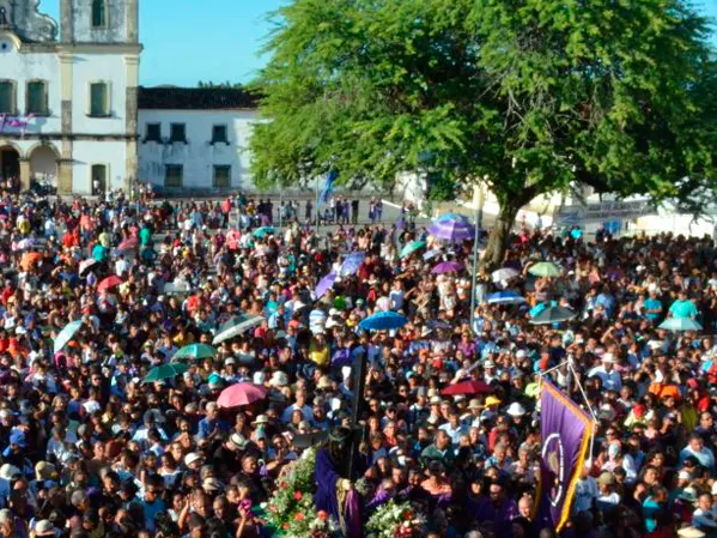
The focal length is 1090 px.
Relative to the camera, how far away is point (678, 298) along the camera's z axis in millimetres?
19033

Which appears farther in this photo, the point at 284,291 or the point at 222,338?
the point at 284,291

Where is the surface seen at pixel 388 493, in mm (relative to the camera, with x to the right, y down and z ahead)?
(236, 1808, 8838)

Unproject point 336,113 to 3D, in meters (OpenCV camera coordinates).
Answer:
(-0.46, -3.21, 22.60)

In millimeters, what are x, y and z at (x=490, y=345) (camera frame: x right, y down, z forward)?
(1857, 1097, 15844)

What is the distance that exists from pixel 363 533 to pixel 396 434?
9.81 ft

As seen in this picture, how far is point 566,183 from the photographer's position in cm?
2194

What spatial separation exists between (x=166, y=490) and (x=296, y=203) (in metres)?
31.5

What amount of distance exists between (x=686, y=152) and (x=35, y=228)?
15838mm

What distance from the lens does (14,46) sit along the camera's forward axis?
141 ft

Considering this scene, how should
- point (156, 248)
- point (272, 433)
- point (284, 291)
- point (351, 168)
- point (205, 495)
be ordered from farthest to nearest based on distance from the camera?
point (156, 248), point (351, 168), point (284, 291), point (272, 433), point (205, 495)

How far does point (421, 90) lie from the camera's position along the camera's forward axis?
22.5 meters

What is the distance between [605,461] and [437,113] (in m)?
11.9

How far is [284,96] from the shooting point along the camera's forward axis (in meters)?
24.3

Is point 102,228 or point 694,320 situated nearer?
point 694,320

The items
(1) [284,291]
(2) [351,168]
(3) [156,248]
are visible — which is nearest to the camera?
(1) [284,291]

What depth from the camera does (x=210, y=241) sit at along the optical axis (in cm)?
2554

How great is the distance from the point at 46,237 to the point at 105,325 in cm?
991

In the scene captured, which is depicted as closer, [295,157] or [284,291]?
[284,291]

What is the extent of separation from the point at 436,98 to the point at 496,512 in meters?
14.2

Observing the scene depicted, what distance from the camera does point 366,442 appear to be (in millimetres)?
11354

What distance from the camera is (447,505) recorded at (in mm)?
9308

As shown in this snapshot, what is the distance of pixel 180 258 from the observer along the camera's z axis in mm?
23223
